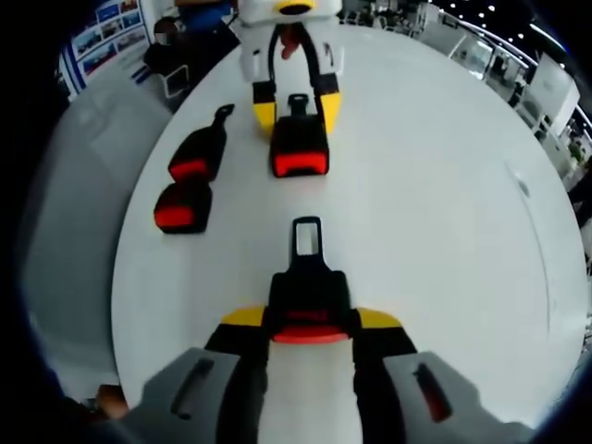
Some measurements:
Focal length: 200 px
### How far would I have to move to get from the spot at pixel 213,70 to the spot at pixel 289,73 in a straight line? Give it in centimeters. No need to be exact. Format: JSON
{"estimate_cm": 26}

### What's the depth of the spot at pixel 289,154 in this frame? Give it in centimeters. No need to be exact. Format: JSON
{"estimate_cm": 16}

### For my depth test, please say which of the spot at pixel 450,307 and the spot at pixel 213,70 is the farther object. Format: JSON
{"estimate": "spot at pixel 213,70"}

